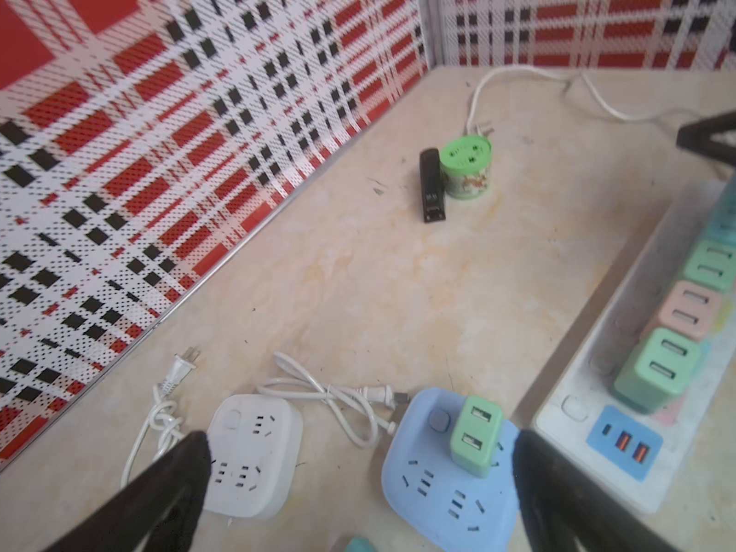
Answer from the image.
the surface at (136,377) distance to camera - 44.2 cm
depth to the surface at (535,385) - 28.5 cm
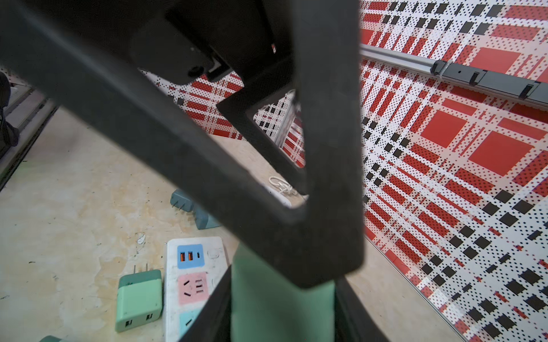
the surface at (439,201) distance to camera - 49.6 cm
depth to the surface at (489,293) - 42.3 cm
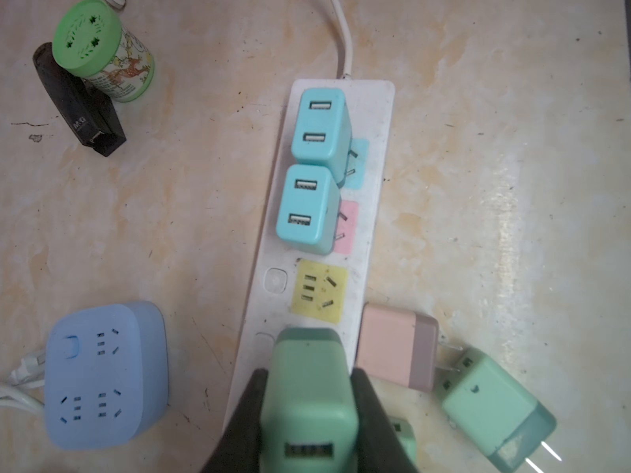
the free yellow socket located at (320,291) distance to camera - 17.7 cm
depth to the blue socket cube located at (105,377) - 20.3 cm
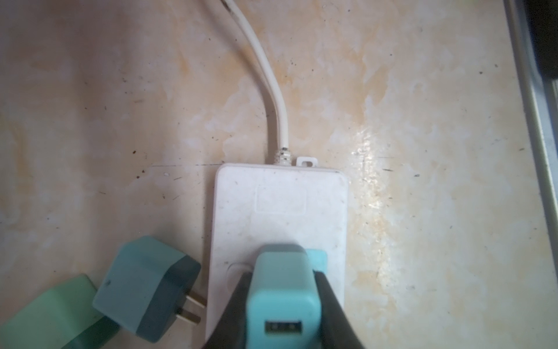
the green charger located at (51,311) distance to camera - 11.5 cm
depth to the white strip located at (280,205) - 10.5 cm
